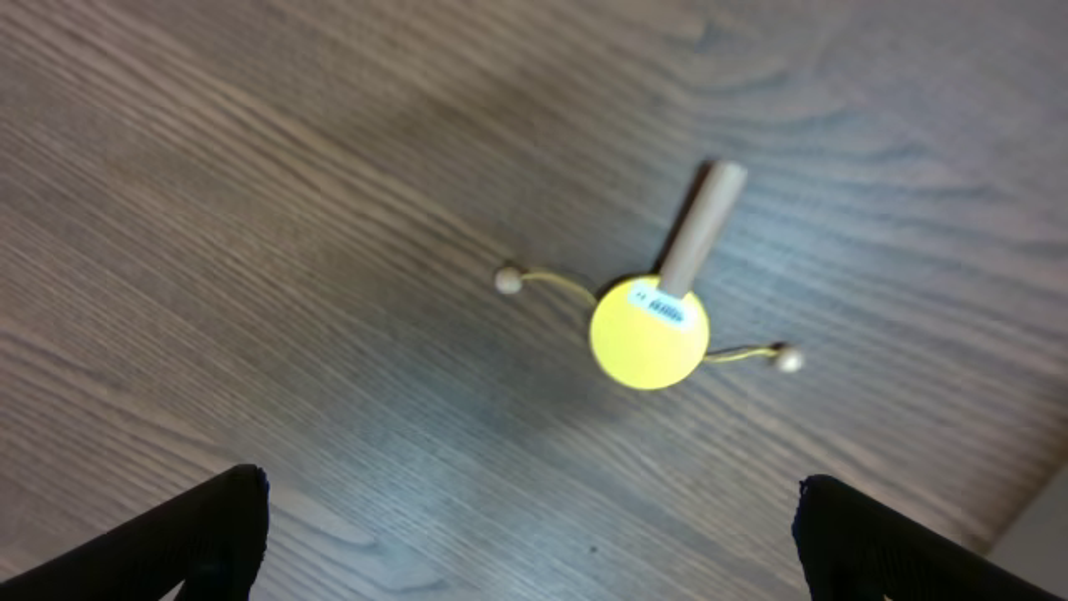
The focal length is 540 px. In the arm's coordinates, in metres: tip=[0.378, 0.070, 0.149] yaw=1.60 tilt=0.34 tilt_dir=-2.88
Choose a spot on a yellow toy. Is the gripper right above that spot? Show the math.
Yellow toy: at (651, 331)
Where the gripper would land: (560, 336)
Gap right in the picture ≈ 0.039 m
Gap up in the picture ≈ 0.005 m
Picture right, in the arm's axes = (cos(yaw), sin(yaw)) = (cos(1.60), sin(1.60)) = (-0.029, 1.000)
Picture up, in the arm's axes = (-sin(yaw), cos(yaw)) = (-1.000, -0.029)
Move = gap right × picture right + gap up × picture up = 0.039 × (-0.029, 1.000) + 0.005 × (-1.000, -0.029) = (-0.006, 0.039) m
Target = tip + move = (0.378, 0.070) + (-0.006, 0.039) = (0.372, 0.109) m
Distance to move = √((-0.006)² + 0.039²) = 0.039 m
Lined up (within 0.02 m)? 0.039 ≥ 0.02, so no
